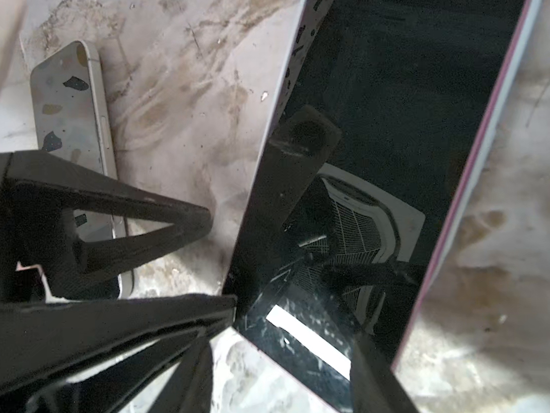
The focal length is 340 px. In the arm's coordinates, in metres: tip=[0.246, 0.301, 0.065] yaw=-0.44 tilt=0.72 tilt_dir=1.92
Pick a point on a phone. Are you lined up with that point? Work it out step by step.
Phone: at (417, 12)
Going straight down, the gripper lands at: (331, 306)
Offset right in the image: about 0.030 m
Offset up in the image: about 0.098 m
Image right, in the arm's axes = (cos(yaw), sin(yaw)) = (cos(-0.44), sin(-0.44)) = (0.905, -0.426)
Image up, in the arm's axes = (-sin(yaw), cos(yaw)) = (0.426, 0.905)
Move = offset right * image right + offset up * image up = 0.030 * (0.905, -0.426) + 0.098 * (0.426, 0.905) = (0.069, 0.076) m
Target = tip + move = (0.246, 0.301) + (0.069, 0.076) = (0.315, 0.377) m
Length of the move = sqrt(0.069^2 + 0.076^2) = 0.103 m
Lined up (within 0.02 m)? 0.103 >= 0.02, so no
